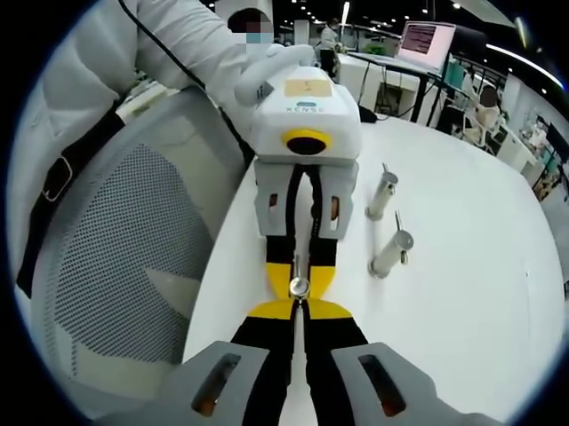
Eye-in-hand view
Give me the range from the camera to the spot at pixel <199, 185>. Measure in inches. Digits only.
9.4

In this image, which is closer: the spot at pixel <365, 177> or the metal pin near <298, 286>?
metal pin near <298, 286>

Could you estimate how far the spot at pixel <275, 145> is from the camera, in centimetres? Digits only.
11.0

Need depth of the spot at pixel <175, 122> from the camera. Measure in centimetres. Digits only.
18.8

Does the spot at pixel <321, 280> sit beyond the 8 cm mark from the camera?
yes

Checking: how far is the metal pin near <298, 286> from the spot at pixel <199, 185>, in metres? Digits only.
0.199

